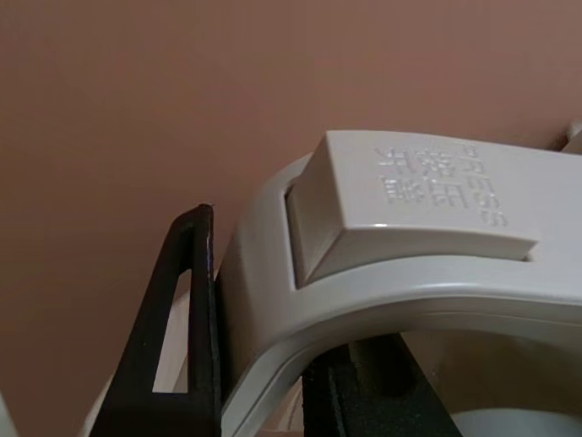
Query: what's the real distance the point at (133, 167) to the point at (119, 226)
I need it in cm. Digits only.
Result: 6.4
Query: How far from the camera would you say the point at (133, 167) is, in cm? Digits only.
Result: 42.7
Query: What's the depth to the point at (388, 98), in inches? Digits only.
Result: 16.9
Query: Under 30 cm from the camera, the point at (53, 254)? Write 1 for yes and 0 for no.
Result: 0
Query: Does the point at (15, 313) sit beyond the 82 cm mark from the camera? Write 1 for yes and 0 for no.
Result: 0
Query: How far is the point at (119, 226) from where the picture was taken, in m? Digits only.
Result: 0.464
